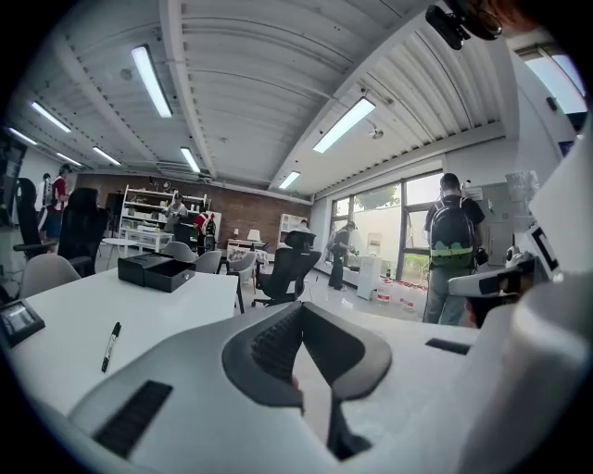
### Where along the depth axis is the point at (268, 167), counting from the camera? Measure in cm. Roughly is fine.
353 centimeters

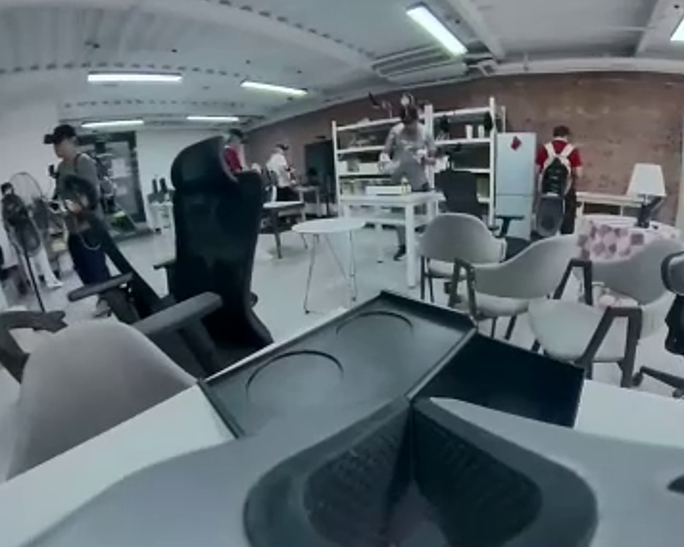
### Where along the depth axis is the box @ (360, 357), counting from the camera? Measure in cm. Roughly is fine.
27 centimeters

